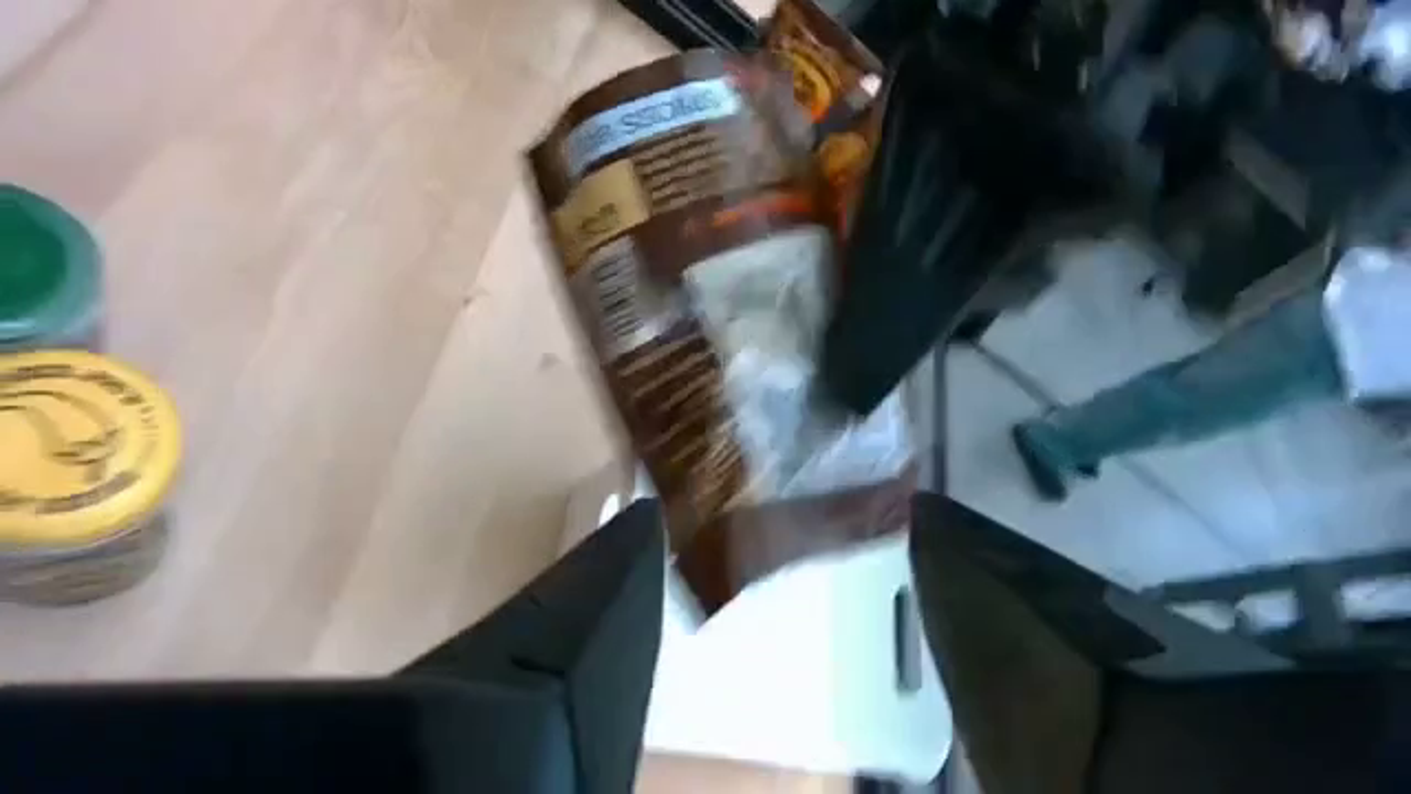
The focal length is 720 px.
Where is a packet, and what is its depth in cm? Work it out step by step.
Pixel: (684, 188)
Edges: (628, 70), (824, 550)
Apparent span = √((824 − 628)² + (550 − 70)²) = 518 px
True span ≈ 11.3 cm
Depth = focal length × true span ÷ apparent span = 720 × 11.3 ÷ 518 = 15.7 cm
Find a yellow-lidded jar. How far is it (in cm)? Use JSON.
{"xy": [91, 426], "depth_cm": 17.3}
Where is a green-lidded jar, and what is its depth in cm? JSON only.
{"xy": [51, 256], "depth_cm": 18.2}
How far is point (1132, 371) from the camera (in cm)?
312.0
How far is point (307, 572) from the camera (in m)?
0.285
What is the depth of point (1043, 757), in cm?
6.7
